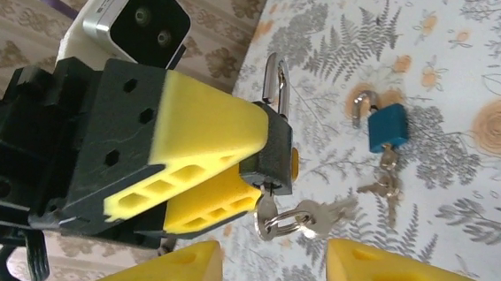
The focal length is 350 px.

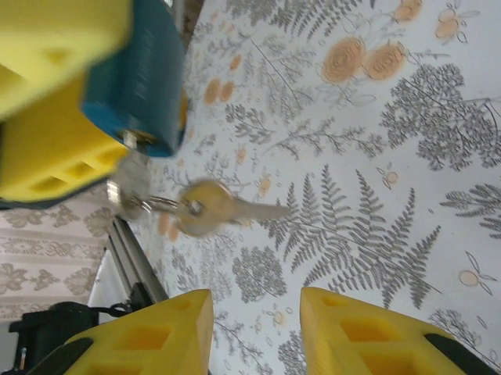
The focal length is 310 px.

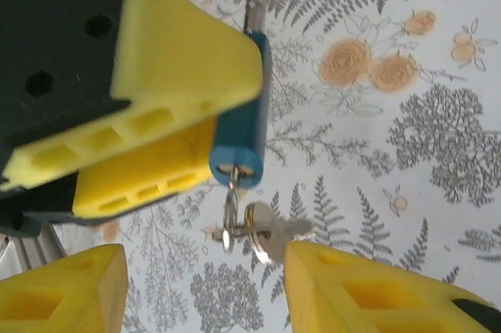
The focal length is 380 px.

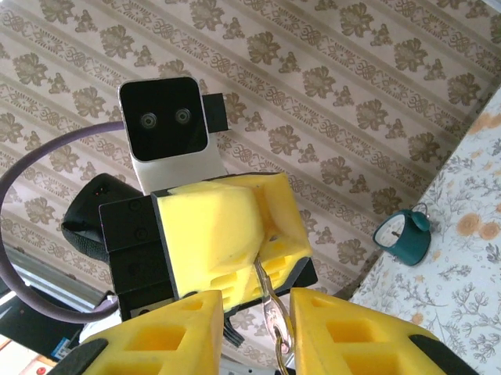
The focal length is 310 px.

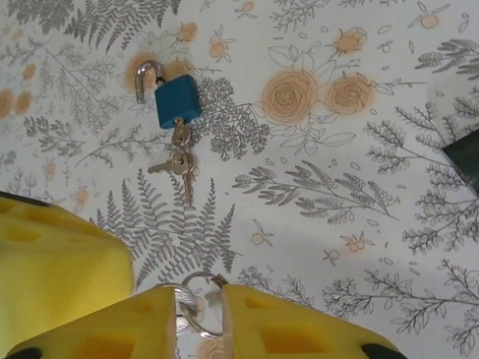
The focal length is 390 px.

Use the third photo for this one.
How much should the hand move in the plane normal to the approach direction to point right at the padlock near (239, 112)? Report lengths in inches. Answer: 0.3 inches to the right, 1.3 inches up
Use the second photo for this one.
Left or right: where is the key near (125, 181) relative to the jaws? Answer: left
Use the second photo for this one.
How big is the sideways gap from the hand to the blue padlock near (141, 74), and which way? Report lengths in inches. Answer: 1.1 inches to the left
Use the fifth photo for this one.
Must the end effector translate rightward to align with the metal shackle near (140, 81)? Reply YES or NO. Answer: NO
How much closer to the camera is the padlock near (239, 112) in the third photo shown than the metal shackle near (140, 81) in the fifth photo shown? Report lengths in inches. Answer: 10.2 inches
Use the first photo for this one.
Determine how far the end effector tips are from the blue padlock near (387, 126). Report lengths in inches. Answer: 9.1 inches
